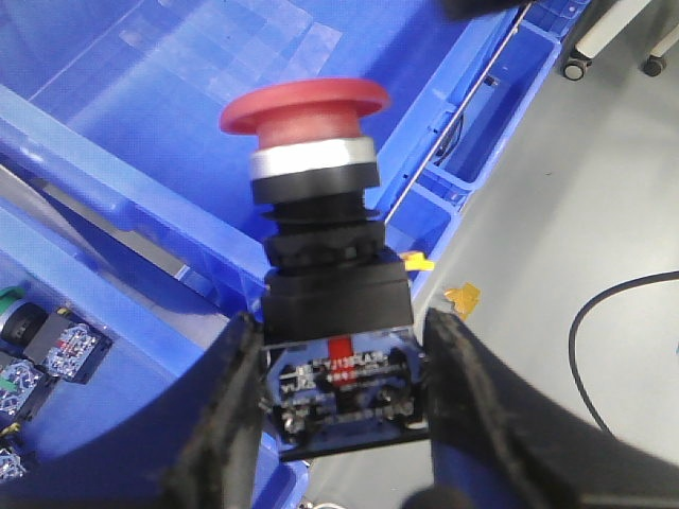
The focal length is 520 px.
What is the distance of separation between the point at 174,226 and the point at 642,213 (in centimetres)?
135.4

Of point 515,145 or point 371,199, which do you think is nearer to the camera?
point 371,199

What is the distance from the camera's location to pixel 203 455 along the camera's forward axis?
0.227 ft

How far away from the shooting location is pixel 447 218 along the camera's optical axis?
0.908m

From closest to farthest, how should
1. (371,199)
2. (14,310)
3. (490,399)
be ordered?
(490,399) < (371,199) < (14,310)

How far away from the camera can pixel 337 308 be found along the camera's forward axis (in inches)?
4.12

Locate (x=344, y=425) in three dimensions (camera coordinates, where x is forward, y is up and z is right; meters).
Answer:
(0.108, -0.040, 0.001)

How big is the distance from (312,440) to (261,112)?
0.068 m

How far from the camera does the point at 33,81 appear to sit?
438mm

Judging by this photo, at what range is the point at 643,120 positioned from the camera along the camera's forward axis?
4.724 feet

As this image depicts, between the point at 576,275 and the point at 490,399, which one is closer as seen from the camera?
the point at 490,399

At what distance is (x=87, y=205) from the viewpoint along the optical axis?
0.936 feet

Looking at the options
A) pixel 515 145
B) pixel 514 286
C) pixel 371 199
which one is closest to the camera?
pixel 371 199

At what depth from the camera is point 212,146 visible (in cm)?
45.4

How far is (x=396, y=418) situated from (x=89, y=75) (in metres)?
0.457

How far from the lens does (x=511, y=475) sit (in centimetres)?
6.9

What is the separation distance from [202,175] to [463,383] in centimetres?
38.3

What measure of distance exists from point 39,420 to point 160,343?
0.625 feet

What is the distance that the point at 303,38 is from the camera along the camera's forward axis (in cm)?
51.2

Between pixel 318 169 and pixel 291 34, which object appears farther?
pixel 291 34

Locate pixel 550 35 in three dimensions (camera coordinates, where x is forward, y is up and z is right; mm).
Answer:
(1083, 403, 433)

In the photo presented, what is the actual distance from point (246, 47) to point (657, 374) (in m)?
1.145

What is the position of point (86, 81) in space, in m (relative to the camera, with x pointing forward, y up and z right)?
(0.459, 0.131, -0.222)
